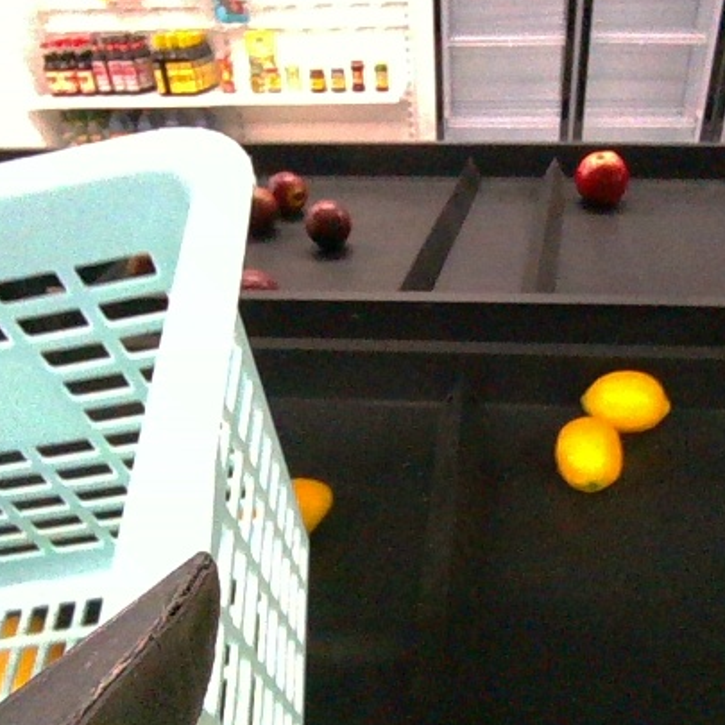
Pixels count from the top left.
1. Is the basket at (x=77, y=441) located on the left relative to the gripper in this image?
Yes
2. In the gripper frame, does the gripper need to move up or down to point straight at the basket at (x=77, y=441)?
Down
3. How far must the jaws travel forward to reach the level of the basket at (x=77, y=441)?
20.1 cm
